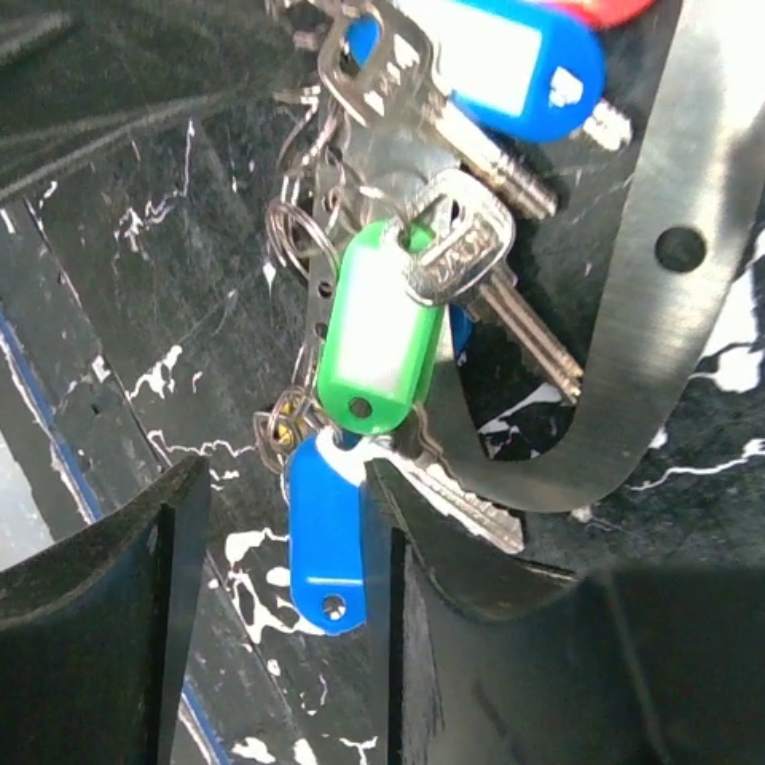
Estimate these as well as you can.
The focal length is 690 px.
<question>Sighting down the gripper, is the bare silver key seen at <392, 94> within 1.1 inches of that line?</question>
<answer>no</answer>
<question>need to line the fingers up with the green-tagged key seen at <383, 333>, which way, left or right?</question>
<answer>right</answer>
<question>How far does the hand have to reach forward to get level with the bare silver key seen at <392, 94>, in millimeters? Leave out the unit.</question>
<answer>42</answer>
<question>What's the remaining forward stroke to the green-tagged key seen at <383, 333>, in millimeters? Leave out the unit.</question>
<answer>19</answer>
